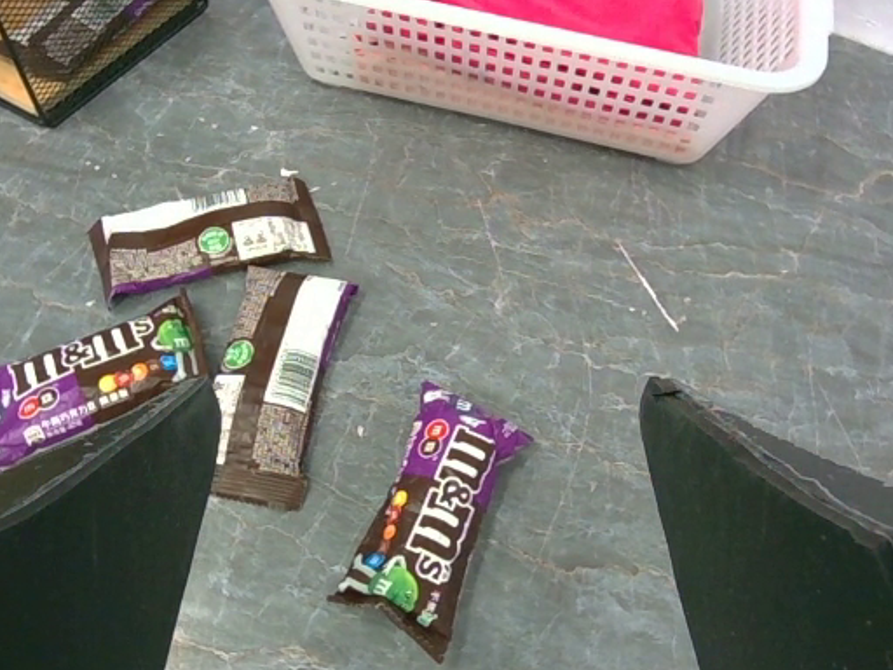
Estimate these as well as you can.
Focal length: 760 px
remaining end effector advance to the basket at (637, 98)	28.7 cm
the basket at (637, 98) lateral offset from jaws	11.8 cm right
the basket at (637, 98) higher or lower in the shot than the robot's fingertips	higher
